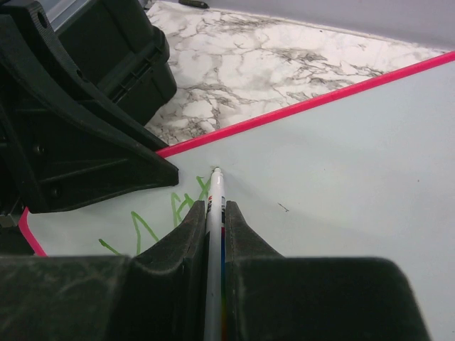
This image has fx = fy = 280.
For the fingertips to be even with the board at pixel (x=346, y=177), the arm must advance 0.043 m.
Measured sideways from the fingers, the position of the board is 0.090 m right.
